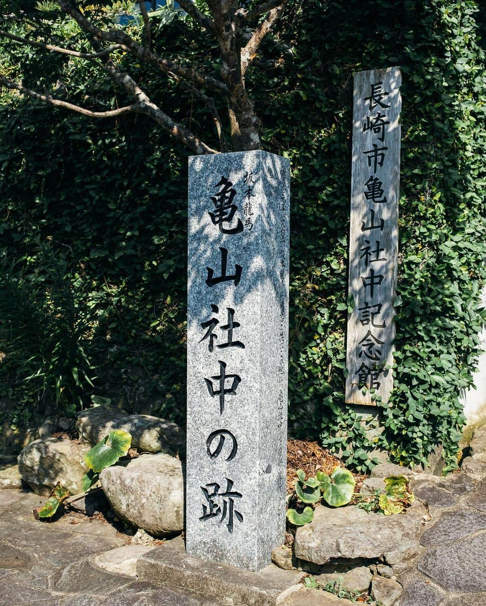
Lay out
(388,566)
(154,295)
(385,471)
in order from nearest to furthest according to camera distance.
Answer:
(388,566), (385,471), (154,295)

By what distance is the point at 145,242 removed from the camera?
5.80m

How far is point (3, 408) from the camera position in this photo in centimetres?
610

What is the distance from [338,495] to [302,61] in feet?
11.8

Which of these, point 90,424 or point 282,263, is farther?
point 90,424

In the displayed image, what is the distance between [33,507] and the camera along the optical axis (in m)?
5.01

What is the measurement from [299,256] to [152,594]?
286cm

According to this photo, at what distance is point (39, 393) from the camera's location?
19.4 ft

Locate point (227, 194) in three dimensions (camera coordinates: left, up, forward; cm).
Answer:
(9, 68, 377)

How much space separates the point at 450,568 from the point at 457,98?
3.53 meters

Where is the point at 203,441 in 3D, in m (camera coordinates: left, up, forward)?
(0.25, -0.89, 3.85)

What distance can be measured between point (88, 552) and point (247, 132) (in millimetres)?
3232

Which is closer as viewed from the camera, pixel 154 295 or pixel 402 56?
pixel 402 56

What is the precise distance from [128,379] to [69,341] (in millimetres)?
699

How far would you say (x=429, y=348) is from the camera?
4.80 m

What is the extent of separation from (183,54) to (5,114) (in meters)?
2.21

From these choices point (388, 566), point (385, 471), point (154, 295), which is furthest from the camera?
point (154, 295)

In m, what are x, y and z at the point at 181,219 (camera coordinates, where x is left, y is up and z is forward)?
(0.58, 0.78, 5.64)

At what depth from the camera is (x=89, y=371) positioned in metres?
5.80

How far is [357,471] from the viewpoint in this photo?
490 centimetres

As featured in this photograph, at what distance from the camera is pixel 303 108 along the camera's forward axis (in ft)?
17.1

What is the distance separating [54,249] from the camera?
628 cm

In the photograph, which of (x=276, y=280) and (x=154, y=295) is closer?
(x=276, y=280)
